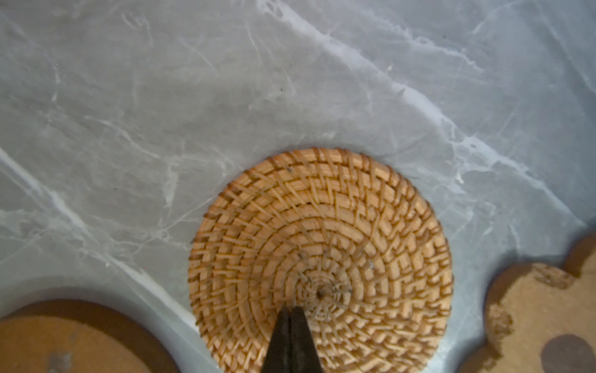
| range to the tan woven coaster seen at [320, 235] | 9 cm. |
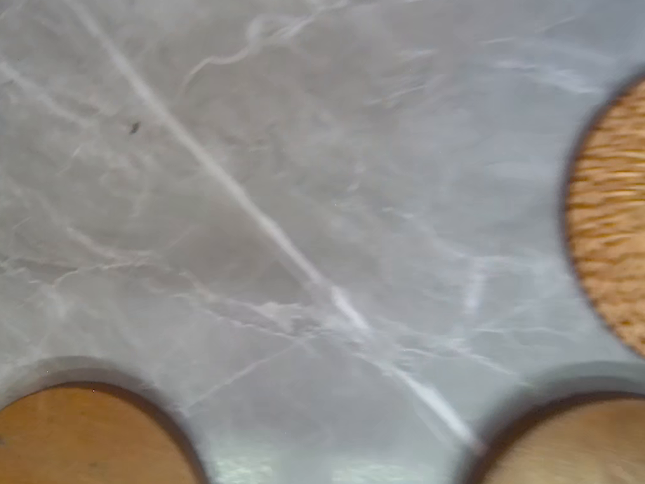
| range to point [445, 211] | 17 cm. |
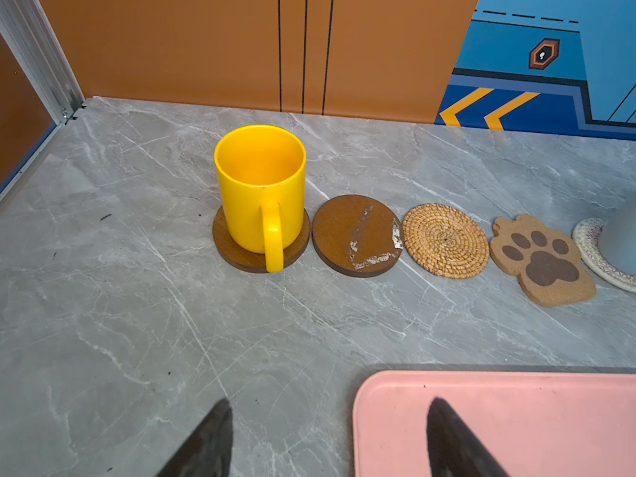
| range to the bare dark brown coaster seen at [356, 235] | 37 cm. |
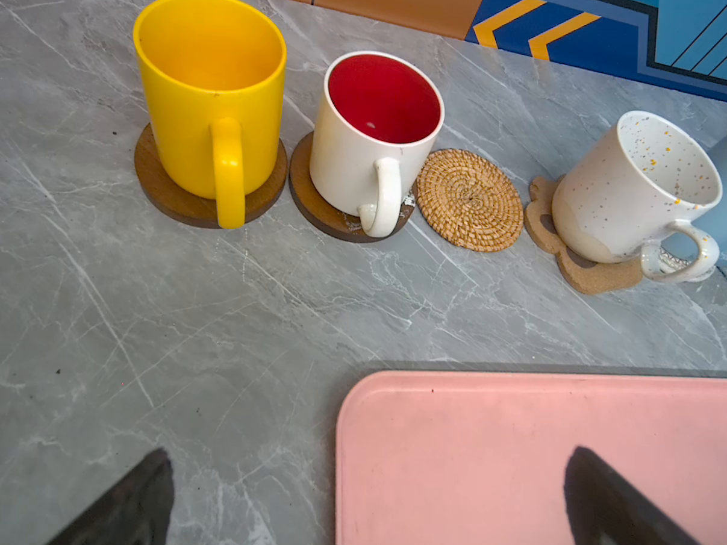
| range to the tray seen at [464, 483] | 26 cm. |
